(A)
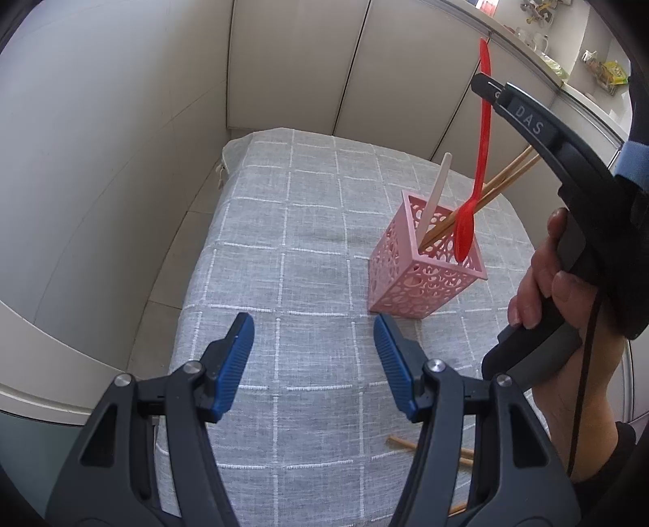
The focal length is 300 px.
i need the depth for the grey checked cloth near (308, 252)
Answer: About 27.9 cm
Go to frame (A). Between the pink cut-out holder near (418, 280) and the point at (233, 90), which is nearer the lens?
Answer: The pink cut-out holder near (418, 280)
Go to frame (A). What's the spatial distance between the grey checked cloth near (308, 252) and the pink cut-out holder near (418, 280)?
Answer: About 12.5 cm
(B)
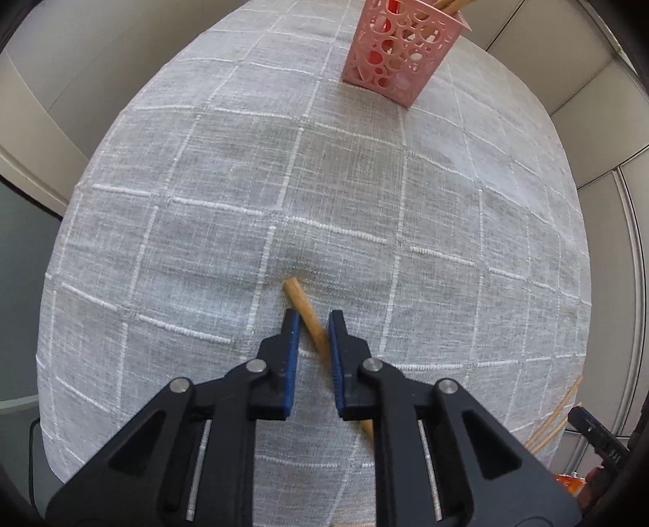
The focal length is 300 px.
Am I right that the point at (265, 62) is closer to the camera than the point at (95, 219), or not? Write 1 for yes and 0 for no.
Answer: 0
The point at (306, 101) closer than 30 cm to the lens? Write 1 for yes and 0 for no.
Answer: 1
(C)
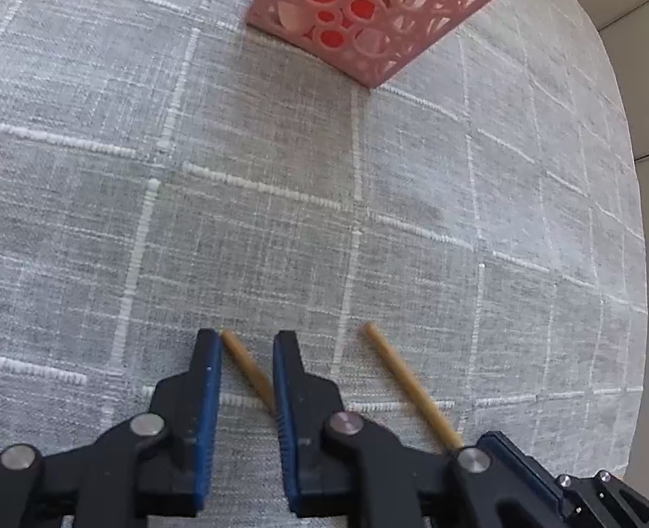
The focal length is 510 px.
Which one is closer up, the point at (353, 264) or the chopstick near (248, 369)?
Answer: The chopstick near (248, 369)
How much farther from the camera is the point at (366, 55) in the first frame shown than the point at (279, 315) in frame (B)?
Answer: 43.1 cm
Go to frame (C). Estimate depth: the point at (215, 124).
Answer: About 13.9 cm
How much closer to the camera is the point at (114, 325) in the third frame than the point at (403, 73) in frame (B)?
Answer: 4.0 cm
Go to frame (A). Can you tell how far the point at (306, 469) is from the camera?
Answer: About 15.4 cm
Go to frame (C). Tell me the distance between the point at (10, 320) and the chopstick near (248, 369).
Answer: About 7.4 cm
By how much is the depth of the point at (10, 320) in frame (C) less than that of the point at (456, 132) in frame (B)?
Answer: 8.8 cm
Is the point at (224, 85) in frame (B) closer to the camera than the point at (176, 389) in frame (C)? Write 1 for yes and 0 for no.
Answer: 0
